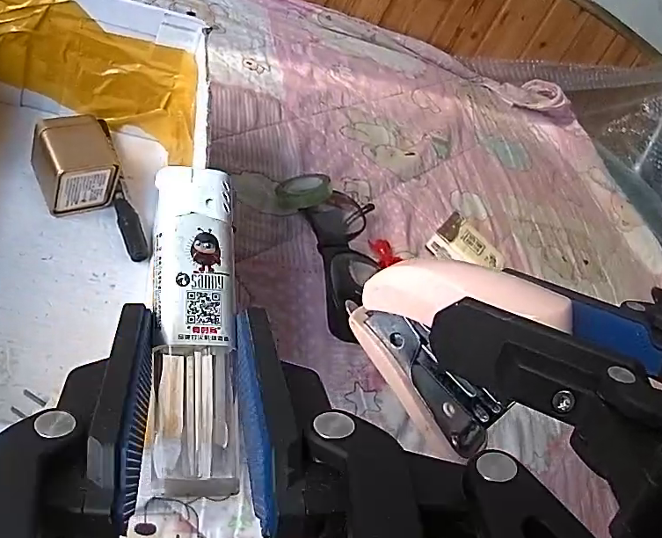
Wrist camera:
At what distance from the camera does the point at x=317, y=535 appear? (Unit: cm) 7.7 centimetres
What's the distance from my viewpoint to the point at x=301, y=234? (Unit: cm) 44.3 centimetres
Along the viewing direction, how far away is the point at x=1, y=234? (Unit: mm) 305 millimetres
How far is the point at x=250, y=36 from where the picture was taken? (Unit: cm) 60.7 centimetres
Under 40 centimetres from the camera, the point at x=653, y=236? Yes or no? no
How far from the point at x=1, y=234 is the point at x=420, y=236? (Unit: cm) 36.9 centimetres
